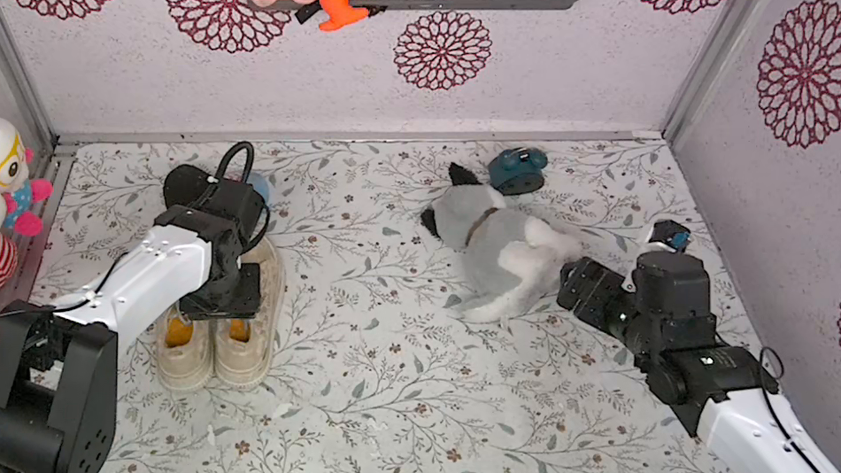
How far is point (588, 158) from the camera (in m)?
1.22
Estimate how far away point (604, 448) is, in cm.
87.7
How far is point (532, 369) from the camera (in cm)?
94.4
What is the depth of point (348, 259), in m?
1.07
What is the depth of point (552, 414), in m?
0.90
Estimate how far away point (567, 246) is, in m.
0.96
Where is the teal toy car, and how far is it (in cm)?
(513, 170), 110.4 cm
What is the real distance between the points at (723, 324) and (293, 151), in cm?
75.3
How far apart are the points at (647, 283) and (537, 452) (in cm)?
34.4
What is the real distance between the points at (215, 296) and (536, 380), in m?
0.48
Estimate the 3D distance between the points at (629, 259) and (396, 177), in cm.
40.9
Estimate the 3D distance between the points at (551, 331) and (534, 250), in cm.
13.9
